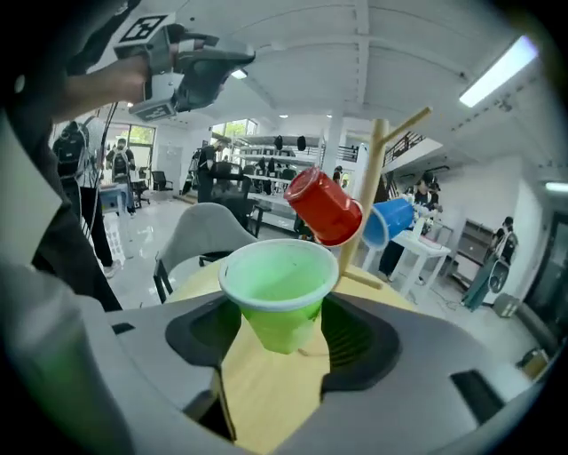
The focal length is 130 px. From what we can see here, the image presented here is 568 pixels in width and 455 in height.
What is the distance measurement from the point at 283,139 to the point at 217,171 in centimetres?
176.8

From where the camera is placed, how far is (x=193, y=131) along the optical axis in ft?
14.174

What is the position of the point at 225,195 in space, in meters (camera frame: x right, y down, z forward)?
(-0.574, -0.317, 1.300)

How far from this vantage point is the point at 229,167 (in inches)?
49.06

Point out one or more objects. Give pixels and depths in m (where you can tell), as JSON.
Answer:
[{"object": "red cup", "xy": [324, 207]}, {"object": "blue cup", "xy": [388, 221]}, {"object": "green cup", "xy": [277, 289]}, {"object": "mug tree", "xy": [372, 179], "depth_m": 0.144}]

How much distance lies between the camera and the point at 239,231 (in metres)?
0.727

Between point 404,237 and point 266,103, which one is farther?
point 266,103

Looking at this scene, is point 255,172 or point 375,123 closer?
point 375,123

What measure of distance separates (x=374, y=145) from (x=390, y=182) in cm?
717.3

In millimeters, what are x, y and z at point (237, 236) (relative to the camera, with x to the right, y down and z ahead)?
(-248, 60, 726)

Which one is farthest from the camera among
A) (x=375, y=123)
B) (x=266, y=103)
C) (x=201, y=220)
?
(x=266, y=103)

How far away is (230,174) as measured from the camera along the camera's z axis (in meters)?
1.266

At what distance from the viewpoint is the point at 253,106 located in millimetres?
2620

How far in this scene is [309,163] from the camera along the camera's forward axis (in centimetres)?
227.8

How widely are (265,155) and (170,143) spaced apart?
4210 mm

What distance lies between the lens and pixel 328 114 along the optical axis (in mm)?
2273

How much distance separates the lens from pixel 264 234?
2569 mm

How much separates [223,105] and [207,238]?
12.992ft
